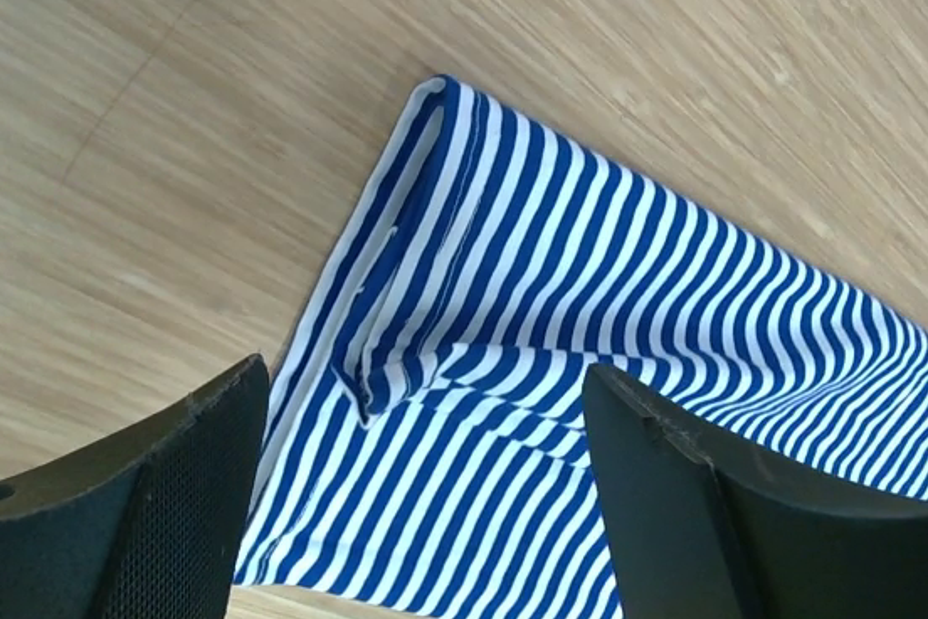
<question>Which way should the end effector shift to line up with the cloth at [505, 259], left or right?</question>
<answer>Right.</answer>
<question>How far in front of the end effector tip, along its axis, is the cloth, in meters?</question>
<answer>0.055 m.</answer>
